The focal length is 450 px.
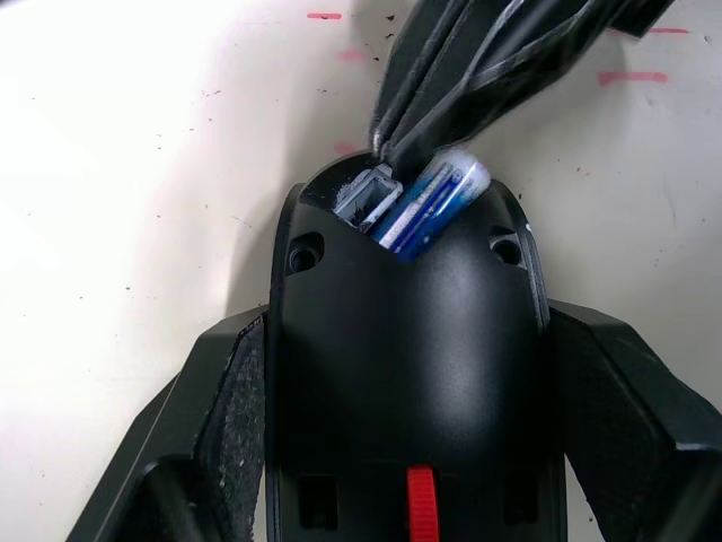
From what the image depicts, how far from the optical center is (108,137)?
12.5 cm

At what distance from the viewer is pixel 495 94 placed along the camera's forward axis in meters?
0.080

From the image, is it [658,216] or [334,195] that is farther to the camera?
[658,216]

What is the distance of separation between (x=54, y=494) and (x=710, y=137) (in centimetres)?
18.5

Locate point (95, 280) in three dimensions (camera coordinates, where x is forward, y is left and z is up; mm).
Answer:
(110, 65, -2)

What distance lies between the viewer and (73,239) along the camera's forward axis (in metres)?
0.114

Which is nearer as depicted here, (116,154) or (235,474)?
(235,474)

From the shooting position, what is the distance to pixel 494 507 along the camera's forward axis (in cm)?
7.3

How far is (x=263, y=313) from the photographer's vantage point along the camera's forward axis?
3.49 inches

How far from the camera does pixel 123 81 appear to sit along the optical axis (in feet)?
0.434

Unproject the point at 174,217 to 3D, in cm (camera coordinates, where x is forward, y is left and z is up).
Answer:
(11.6, 4.8, 1.4)

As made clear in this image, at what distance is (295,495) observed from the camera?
0.076 metres

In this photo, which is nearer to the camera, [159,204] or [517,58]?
[517,58]

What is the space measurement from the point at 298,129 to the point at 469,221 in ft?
0.205

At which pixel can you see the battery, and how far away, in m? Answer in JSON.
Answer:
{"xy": [436, 204], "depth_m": 0.088}

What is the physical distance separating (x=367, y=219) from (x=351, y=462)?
44 mm

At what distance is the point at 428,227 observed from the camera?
0.281 feet

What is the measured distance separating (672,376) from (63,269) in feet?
0.426
